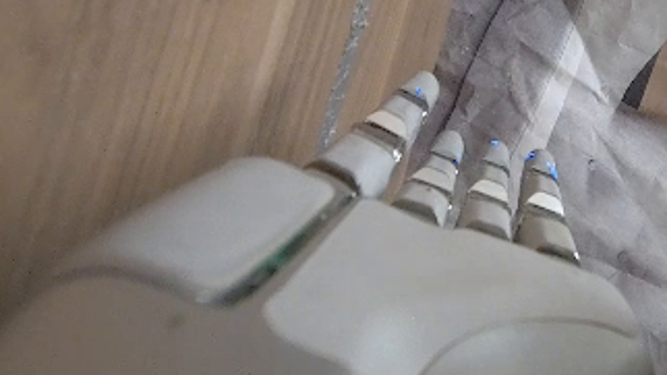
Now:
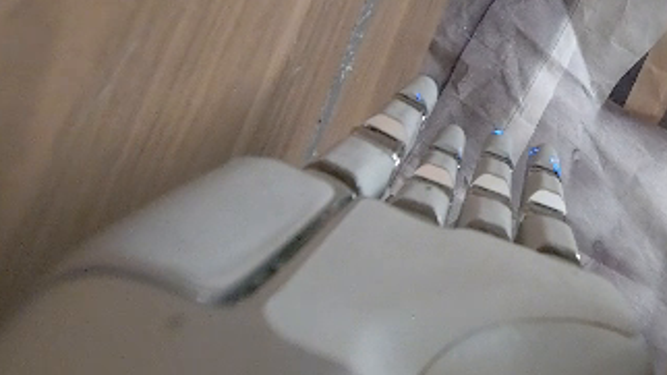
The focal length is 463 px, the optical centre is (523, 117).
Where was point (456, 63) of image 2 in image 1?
[462, 85]
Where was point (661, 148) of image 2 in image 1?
out of view
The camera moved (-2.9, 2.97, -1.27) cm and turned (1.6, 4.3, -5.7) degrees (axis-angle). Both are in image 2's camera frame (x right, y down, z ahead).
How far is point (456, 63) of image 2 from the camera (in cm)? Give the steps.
In image 1: (462, 85)
Lens distortion: small
With the camera's turn undone = (462, 85) rotated by (-1.6, -4.3, 5.7) degrees = (429, 90)
Shift in x = 429 - 456 = -27 px
Pixels from centre = 429 - 523 = -94 px
Depth = (focal length * move right - pixels from centre * move ahead) / shift = (463 * (-2.9) - (-94) * (-1.27)) / (-27) = (-1342.7 - 119.38) / (-27) = -1462.08 / (-27) = 54.2 cm
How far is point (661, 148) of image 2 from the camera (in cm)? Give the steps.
In image 1: out of view, so can't triangulate
Depth by eye ~ 58.3 cm
